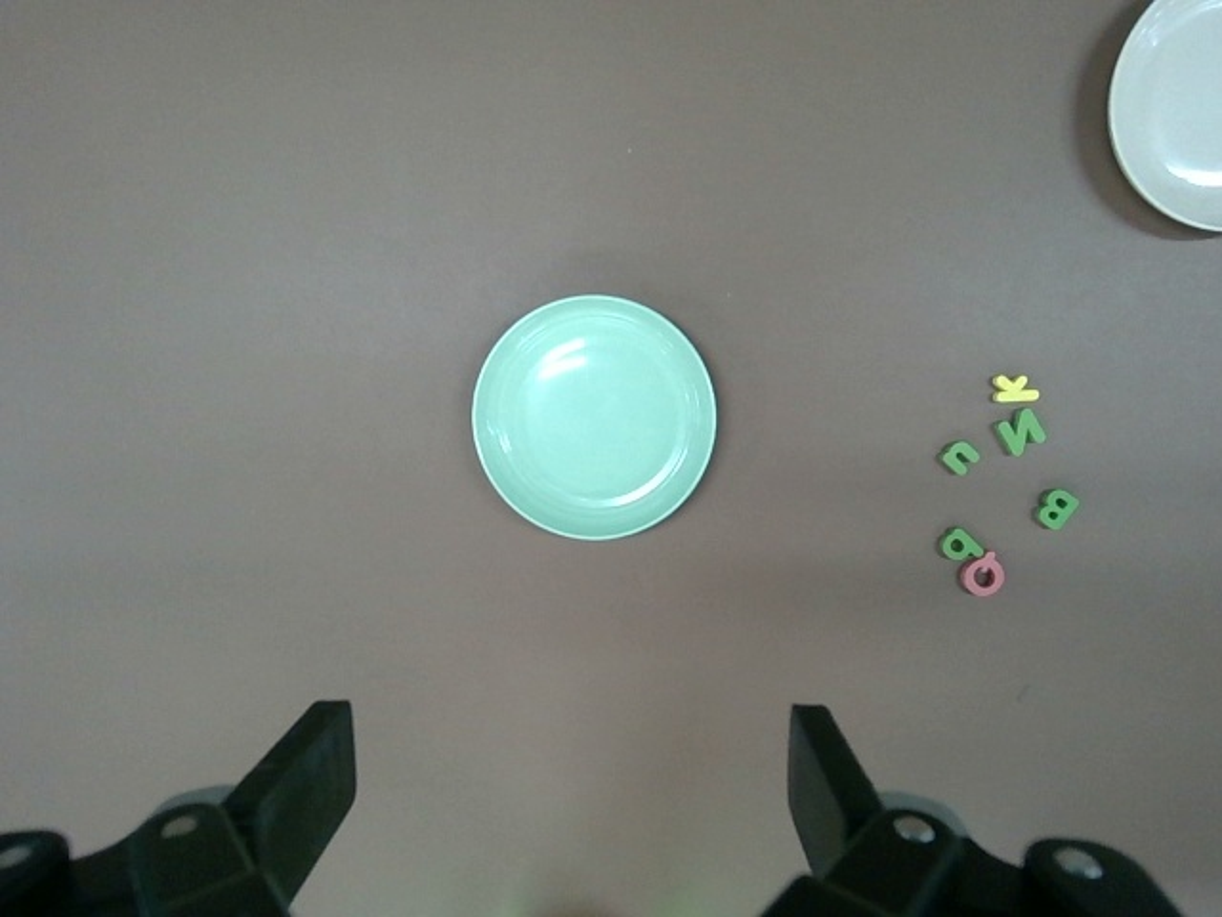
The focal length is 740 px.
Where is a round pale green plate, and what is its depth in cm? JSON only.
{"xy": [596, 409], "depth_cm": 62.4}
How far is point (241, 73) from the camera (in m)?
0.609
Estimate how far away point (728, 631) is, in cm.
64.7
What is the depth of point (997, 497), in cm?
61.9
